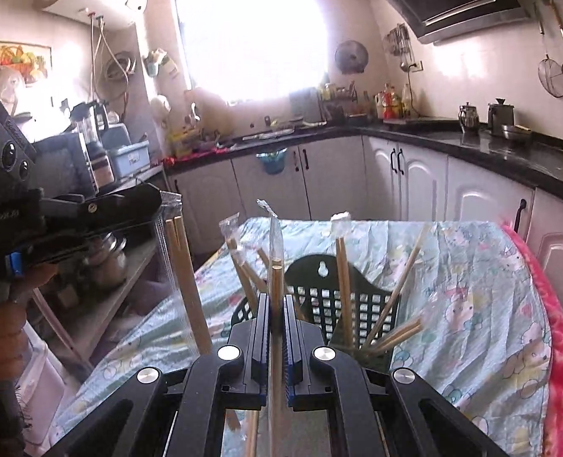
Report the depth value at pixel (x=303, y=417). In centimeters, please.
approx. 24.4 cm

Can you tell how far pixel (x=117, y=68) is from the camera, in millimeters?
approx. 1264 mm

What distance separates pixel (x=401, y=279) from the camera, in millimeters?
approx. 245 mm

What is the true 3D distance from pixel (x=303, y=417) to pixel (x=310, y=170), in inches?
approx. 56.9 in

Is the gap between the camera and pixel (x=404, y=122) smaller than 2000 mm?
yes

